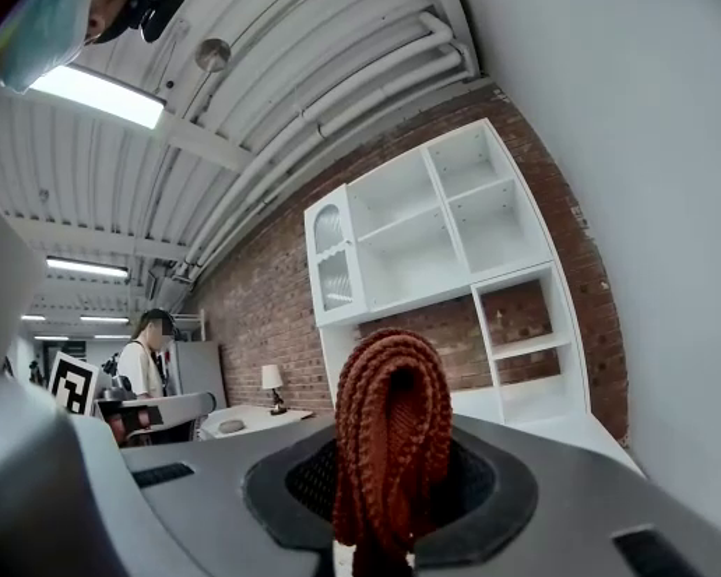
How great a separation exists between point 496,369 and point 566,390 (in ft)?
1.180

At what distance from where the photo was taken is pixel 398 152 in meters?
1.269

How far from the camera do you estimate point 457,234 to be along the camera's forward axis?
69.0cm

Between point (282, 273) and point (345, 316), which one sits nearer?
point (345, 316)

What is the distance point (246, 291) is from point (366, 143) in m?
1.782

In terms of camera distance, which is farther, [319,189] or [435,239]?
[319,189]

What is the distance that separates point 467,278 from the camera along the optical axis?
65.2 cm

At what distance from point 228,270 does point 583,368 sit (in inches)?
124.71

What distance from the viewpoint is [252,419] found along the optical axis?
136.7cm

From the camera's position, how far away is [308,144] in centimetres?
136.2

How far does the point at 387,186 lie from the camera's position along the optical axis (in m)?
1.038

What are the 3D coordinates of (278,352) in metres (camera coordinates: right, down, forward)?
(-0.692, 0.524, 1.695)

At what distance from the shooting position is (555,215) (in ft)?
2.344

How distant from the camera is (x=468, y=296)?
91.5 cm

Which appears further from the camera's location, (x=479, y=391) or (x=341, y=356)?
(x=341, y=356)

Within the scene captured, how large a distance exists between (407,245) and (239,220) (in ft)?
6.087

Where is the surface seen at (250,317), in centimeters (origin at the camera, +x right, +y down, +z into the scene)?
(-109.9, 27.8, 202.7)

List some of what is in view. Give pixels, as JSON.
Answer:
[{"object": "cloth", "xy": [391, 437]}]
